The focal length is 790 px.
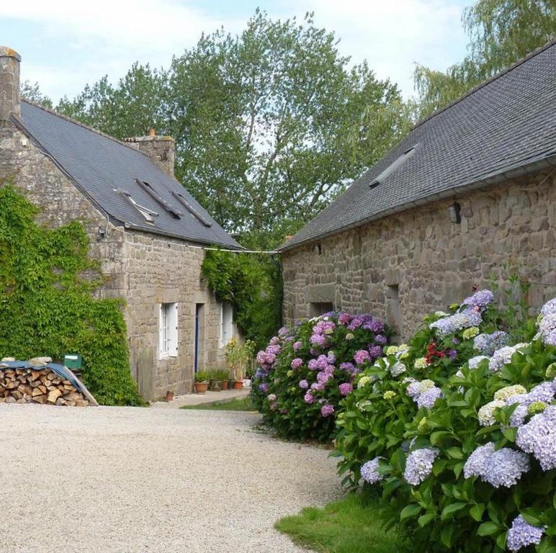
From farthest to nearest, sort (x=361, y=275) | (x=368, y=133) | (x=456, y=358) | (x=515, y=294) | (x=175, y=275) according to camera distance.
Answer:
(x=368, y=133) → (x=175, y=275) → (x=361, y=275) → (x=515, y=294) → (x=456, y=358)

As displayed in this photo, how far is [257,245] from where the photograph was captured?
29.1 meters

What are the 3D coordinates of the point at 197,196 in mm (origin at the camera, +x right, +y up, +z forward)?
(-3044, 3017, 30016)

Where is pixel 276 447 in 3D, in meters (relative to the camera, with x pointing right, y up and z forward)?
(-0.02, -1.77, 8.20)

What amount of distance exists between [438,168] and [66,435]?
5.16 meters

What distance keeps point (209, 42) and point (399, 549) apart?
2900 cm

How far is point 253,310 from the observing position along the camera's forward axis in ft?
64.7

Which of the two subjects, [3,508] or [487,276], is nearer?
[3,508]

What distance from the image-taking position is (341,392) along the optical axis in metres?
8.28

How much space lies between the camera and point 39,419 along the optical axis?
33.4ft

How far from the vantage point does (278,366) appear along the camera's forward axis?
9.53 metres

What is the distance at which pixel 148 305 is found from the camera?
15078 mm

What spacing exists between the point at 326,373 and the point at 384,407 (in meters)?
3.35

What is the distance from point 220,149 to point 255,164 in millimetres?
1522

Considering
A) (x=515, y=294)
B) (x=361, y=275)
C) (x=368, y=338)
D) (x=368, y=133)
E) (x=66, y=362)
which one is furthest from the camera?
(x=368, y=133)

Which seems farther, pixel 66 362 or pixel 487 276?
pixel 66 362

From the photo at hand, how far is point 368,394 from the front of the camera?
556 centimetres

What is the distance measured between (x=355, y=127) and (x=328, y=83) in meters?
9.13

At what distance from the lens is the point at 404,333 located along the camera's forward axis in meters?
9.30

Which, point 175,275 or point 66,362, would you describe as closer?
point 66,362

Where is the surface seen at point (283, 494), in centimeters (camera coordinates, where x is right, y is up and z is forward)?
(4, -165, 601)

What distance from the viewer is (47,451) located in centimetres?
769

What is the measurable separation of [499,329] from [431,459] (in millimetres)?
2609
